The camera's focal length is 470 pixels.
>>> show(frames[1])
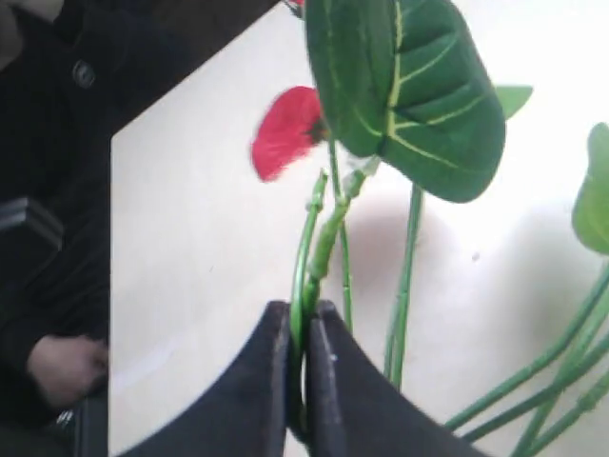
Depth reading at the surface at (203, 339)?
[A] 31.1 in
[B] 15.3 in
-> B
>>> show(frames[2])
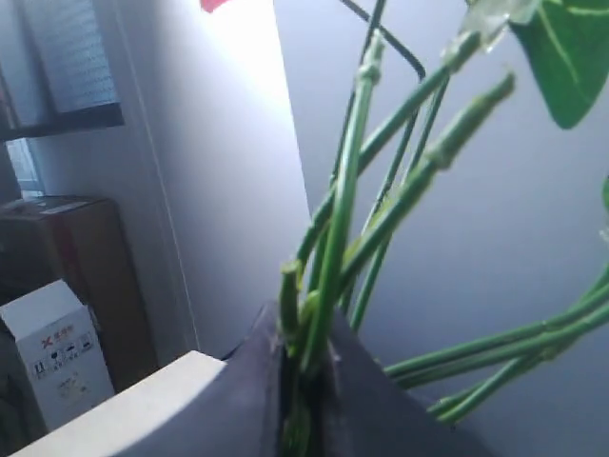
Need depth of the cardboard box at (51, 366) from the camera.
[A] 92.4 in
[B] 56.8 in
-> B
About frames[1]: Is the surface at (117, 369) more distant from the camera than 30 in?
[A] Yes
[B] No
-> B
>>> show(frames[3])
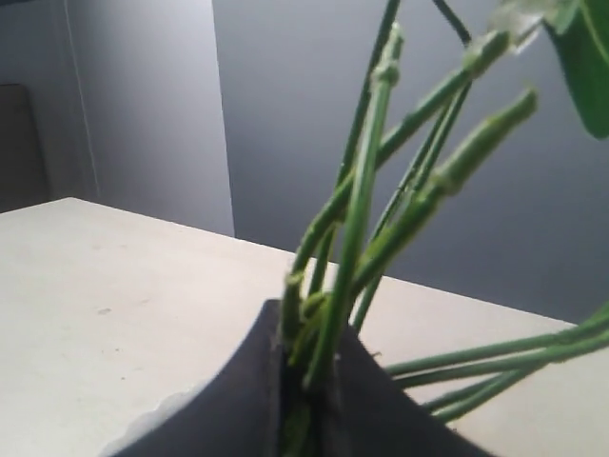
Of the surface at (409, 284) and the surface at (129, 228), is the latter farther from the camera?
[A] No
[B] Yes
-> B
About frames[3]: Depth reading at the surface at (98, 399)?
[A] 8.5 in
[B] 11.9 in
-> B
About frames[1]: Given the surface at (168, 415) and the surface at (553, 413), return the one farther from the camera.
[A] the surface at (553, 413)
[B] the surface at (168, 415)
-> B
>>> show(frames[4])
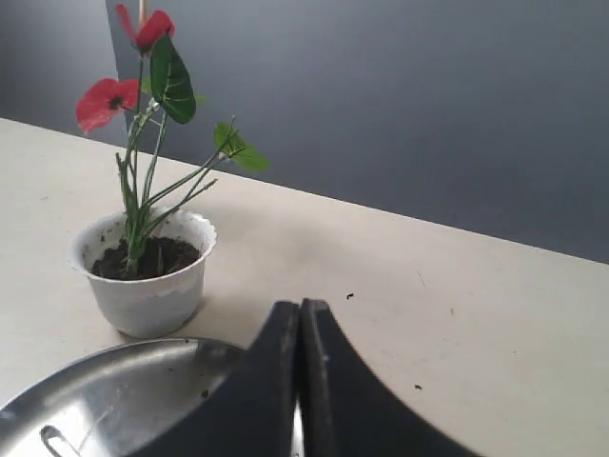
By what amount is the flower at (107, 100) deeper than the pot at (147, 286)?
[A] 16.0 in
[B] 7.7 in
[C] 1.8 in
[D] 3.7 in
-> B
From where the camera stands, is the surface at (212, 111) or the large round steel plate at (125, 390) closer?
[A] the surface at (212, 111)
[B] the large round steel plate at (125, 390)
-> B
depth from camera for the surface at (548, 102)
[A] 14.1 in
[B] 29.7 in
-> B
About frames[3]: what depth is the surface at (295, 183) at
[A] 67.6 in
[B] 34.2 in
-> B
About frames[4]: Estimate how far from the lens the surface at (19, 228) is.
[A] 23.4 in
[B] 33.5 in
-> A
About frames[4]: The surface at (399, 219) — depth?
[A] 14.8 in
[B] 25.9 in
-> B
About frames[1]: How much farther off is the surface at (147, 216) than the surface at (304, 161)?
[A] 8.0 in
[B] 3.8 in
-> B
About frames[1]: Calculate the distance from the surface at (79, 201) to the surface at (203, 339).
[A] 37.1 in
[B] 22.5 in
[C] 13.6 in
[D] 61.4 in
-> B
